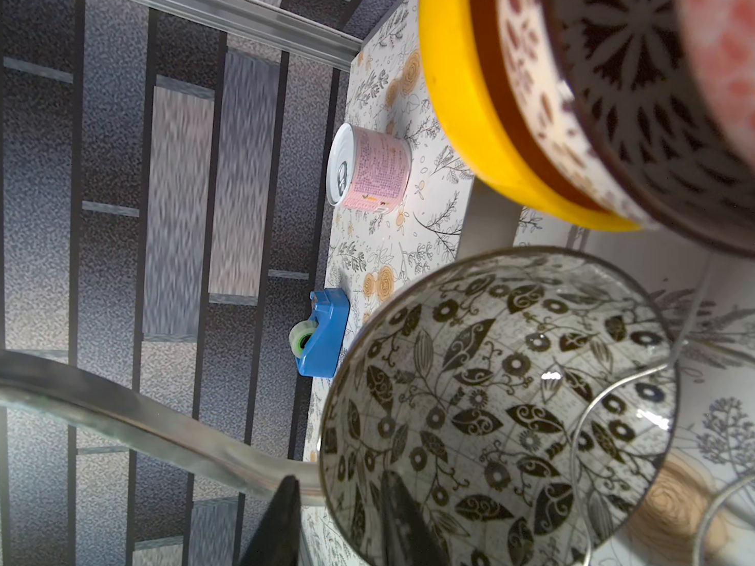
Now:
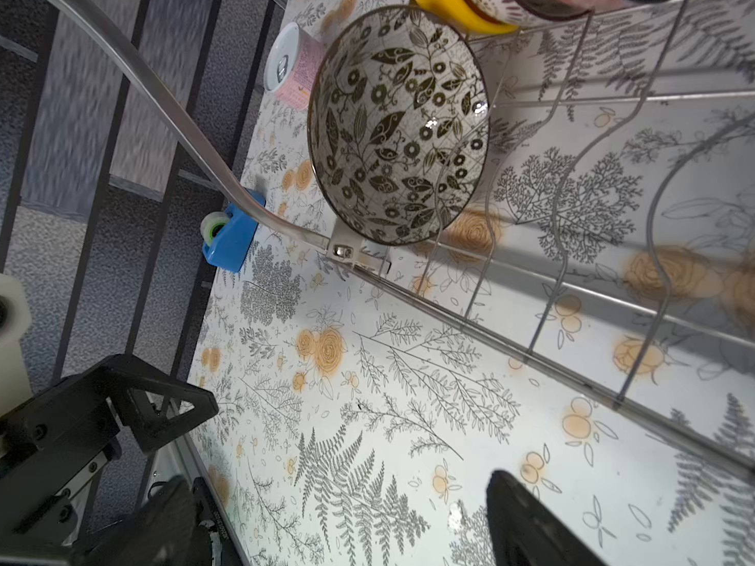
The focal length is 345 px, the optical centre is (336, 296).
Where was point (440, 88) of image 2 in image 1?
[556, 295]
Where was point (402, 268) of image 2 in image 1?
hidden
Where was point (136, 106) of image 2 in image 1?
[222, 227]
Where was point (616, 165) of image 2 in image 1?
out of view
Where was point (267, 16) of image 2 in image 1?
[333, 87]
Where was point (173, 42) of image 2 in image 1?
[246, 152]
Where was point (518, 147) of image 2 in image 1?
[746, 363]
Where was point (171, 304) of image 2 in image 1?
[278, 398]
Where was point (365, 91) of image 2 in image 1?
[424, 314]
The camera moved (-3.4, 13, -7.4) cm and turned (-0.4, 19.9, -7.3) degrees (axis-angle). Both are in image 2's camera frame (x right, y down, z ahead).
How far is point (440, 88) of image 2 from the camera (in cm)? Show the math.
Same point in image 1: (556, 295)
Lens distortion: small, but non-square pixels can throw off triangulation
Depth by eye ≈ 22.1 cm
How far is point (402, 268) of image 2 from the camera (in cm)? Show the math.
Same point in image 1: hidden, so can't triangulate
Depth by eye ≈ 29.2 cm
